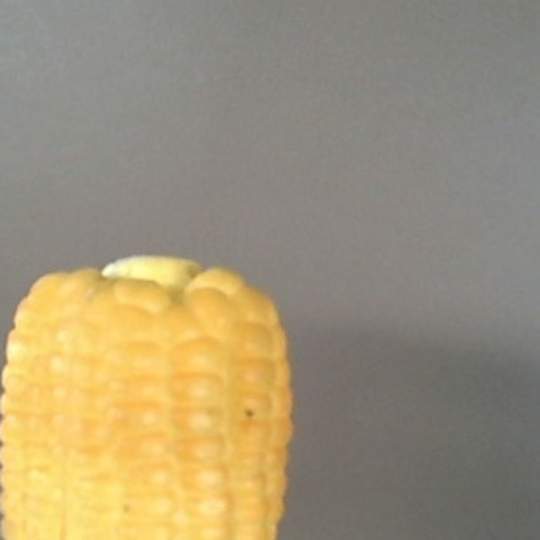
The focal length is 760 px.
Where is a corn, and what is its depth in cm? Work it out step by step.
Location: (146, 403)
Opposite edges: (2, 527), (275, 527)
Size in the image = 275 - 2 = 273 px
Real size: about 4.5 cm
Distance = focal length * real size / size in the image = 760 * 4.5 / 273 = 12.5 cm
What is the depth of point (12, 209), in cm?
36.2
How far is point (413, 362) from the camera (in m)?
0.370
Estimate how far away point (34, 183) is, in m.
0.359
